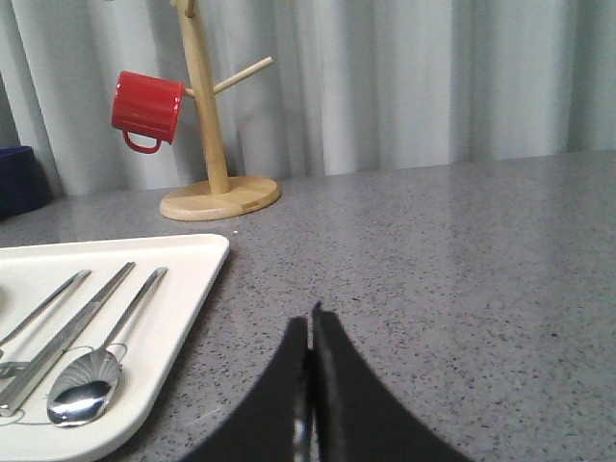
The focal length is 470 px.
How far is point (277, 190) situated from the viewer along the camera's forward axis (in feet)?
1.918

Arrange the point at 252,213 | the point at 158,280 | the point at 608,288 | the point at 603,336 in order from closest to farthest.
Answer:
1. the point at 603,336
2. the point at 608,288
3. the point at 158,280
4. the point at 252,213

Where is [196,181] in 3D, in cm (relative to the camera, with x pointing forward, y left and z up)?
(69.0, 15.7, 5.6)

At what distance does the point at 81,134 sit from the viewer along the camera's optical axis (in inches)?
26.79

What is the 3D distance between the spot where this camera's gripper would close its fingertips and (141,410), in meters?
0.158

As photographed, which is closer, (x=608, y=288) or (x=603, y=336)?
(x=603, y=336)

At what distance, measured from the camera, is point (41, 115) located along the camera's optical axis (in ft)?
2.202

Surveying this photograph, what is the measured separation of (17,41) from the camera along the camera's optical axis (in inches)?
25.18

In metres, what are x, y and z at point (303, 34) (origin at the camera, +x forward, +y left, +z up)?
(0.601, 0.002, 0.234)

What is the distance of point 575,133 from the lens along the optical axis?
0.653 metres

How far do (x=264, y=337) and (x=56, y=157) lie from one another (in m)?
0.526

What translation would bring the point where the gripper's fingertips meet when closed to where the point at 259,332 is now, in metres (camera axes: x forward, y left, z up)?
(0.198, 0.033, -0.043)

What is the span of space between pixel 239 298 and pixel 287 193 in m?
0.257

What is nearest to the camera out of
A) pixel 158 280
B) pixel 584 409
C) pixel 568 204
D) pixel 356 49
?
pixel 584 409

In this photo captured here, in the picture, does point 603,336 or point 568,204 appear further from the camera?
point 568,204

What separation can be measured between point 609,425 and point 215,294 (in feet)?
0.859

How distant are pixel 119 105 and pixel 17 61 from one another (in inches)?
10.02

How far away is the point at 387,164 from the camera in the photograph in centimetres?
67.6

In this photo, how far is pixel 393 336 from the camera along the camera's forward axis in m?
0.297

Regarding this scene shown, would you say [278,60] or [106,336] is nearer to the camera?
[106,336]

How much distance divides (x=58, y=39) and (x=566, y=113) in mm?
683

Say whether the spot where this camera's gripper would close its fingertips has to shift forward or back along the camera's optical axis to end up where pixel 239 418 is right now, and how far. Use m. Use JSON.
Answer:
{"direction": "back", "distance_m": 0.044}

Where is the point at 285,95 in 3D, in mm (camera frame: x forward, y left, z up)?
(640, 26, 167)

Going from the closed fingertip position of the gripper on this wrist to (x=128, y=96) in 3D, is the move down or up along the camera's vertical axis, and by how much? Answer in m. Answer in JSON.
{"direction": "up", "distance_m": 0.162}

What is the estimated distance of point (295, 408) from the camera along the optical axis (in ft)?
0.246

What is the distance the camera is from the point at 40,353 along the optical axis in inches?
12.05

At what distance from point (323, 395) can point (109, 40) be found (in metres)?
0.674
